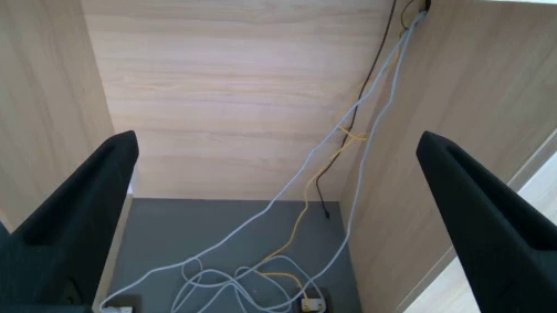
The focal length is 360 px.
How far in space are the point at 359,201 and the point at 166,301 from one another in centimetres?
63.4

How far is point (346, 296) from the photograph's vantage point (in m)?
1.13

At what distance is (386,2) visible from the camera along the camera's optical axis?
33.41 inches

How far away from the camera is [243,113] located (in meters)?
1.04

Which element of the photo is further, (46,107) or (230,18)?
(230,18)

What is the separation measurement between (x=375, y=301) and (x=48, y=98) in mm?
917

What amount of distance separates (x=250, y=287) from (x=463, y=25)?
853 mm

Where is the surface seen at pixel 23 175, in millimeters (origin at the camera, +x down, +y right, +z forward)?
(32, -435, 615)

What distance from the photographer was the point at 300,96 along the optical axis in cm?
101.3

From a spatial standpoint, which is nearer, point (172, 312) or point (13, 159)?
point (13, 159)

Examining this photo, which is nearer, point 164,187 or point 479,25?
point 479,25

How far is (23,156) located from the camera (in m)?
0.61

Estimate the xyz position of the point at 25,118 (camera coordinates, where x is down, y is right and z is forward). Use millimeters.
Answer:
(-63, -426, 610)

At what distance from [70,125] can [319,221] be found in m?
0.82

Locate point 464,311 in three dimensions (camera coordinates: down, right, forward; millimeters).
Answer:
(355, 424, 891)

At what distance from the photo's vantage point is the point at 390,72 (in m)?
0.95

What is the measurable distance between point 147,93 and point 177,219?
1.480 feet

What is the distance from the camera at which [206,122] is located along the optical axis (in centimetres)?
104.9

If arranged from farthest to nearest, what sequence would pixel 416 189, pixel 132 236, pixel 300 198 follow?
pixel 300 198 → pixel 132 236 → pixel 416 189

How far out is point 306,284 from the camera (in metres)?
1.12

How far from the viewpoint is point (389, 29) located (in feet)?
2.90

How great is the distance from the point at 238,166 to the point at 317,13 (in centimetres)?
53.0

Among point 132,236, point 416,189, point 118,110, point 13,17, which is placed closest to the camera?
point 13,17
